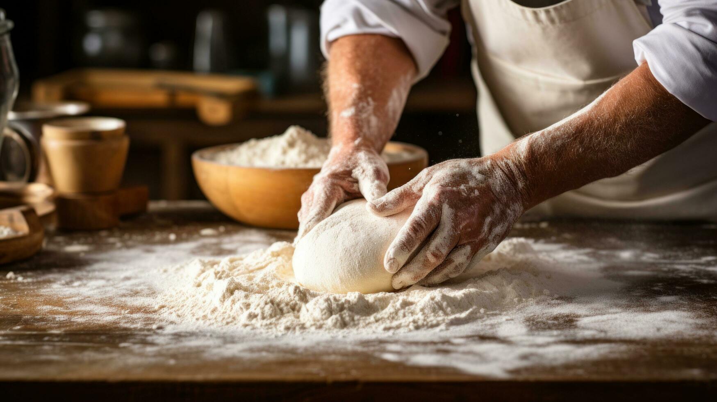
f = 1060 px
Query: How wide is the small wooden container at (85, 154) from the gripper's point of view?
Result: 0.11 meters.
Query: Tell me the actual length of the wooden bowl at (277, 185).
Result: 0.28 meters.
Query: From the camera, how far is the ball of dough?
Result: 1.07 meters.
Query: What's the distance between the wooden bowl at (277, 185) and the wooden bowl rim at (215, 149)?
Result: 0.19 meters.
